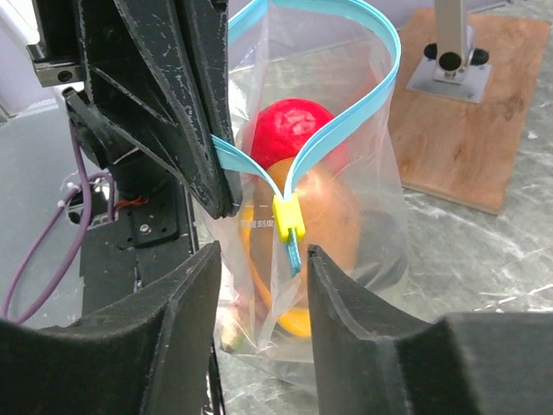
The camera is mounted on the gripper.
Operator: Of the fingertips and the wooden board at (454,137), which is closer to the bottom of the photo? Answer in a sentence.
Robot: The fingertips are nearer the bottom of the photo than the wooden board at (454,137).
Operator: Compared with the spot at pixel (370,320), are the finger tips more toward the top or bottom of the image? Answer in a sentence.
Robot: The finger tips are closer to the top edge than the spot at pixel (370,320).
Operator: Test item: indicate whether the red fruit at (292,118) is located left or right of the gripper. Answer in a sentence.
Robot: Relative to the gripper, the red fruit at (292,118) is on the right.
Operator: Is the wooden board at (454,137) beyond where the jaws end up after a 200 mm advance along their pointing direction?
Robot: yes
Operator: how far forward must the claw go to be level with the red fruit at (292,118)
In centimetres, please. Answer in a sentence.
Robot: To be level with the red fruit at (292,118), the gripper must still advance 9.2 cm.
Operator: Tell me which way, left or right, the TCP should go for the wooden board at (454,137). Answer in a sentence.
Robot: To grasp the wooden board at (454,137), the jaws have to slide right.
